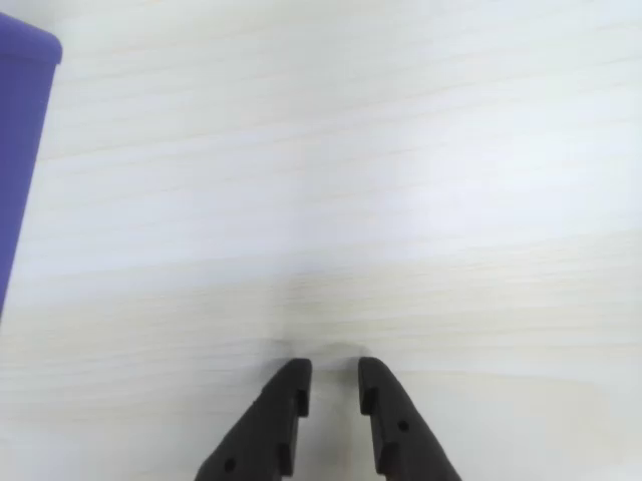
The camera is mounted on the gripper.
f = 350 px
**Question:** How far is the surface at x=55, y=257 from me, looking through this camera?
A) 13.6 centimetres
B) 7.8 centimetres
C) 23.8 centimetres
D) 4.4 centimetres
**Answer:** A

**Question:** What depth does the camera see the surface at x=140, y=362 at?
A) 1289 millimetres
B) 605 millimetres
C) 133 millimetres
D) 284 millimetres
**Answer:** C

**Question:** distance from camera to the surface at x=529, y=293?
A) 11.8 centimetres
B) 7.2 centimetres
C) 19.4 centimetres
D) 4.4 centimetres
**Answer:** A

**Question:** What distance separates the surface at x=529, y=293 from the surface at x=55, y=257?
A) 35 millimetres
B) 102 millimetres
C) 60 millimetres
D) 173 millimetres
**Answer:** D

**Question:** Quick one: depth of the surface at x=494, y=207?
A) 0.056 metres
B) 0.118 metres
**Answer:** B

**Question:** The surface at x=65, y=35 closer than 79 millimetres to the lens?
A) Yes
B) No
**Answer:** B

